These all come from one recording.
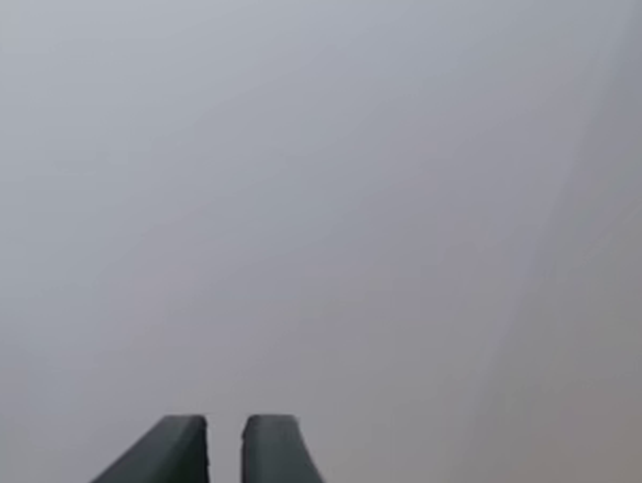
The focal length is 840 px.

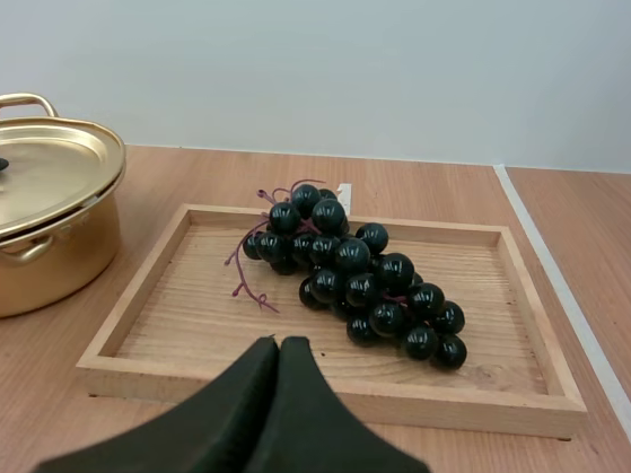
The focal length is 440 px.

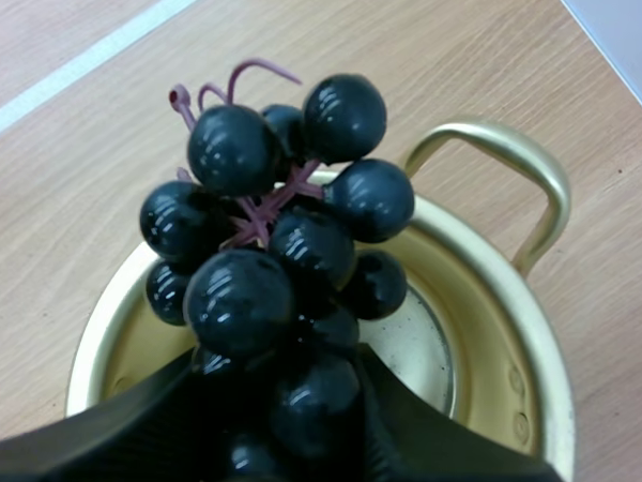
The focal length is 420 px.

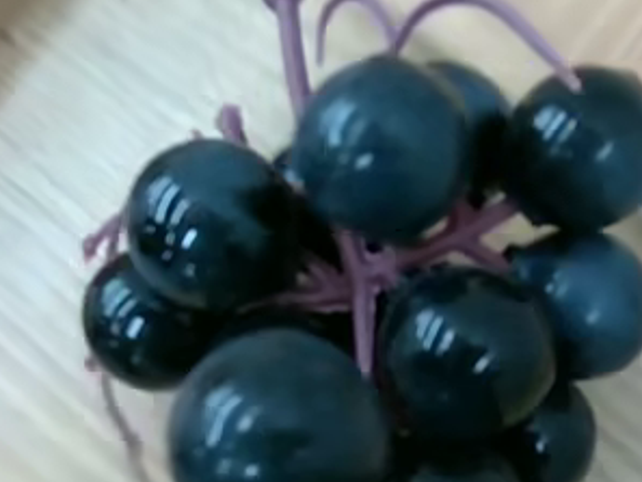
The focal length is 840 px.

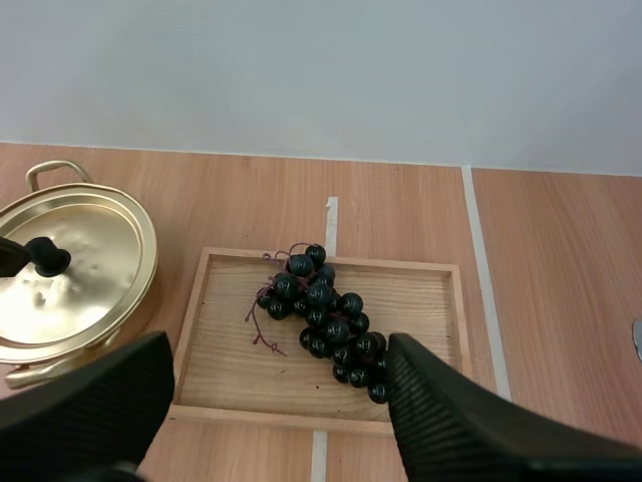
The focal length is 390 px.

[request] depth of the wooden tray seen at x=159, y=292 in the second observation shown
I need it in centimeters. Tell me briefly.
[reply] Close to 29.9 centimetres.
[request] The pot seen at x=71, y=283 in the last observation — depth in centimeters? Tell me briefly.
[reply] Close to 32.1 centimetres.
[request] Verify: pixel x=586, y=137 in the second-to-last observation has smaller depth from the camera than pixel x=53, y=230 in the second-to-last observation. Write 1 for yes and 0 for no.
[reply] 1
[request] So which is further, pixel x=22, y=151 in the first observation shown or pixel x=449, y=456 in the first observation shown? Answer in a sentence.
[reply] Pixel x=449, y=456 in the first observation shown is farther.
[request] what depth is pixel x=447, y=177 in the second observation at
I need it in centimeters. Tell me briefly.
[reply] Depth: 44.8 centimetres.
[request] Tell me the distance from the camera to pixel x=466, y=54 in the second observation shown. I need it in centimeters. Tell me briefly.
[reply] Roughly 40.6 centimetres from the viewpoint.
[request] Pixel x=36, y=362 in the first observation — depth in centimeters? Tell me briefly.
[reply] 57.1 centimetres, roughly.
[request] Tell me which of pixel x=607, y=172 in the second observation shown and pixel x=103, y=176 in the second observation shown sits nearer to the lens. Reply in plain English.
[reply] Pixel x=103, y=176 in the second observation shown, by the look of it.
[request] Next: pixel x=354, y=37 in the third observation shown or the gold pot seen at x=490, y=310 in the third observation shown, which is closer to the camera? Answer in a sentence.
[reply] Pretty sure it's the gold pot seen at x=490, y=310 in the third observation shown.
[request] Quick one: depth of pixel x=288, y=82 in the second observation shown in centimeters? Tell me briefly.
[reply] Depth: 44.1 centimetres.
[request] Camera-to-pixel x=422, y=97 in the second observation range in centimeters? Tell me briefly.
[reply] 43.5 centimetres, roughly.
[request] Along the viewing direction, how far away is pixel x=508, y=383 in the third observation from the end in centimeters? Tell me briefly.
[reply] 14.1 centimetres, roughly.
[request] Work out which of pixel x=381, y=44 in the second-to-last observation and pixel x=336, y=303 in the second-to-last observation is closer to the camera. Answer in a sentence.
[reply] Pretty sure it's pixel x=336, y=303 in the second-to-last observation.
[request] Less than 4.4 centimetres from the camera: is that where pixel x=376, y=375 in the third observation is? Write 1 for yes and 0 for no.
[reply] 0
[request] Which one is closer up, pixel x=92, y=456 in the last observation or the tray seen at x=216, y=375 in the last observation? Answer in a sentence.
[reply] It's pixel x=92, y=456 in the last observation.
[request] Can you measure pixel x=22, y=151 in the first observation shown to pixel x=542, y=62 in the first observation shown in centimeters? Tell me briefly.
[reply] Close to 38.4 centimetres.
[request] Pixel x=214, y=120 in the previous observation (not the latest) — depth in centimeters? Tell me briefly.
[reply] 19.1 centimetres or so.
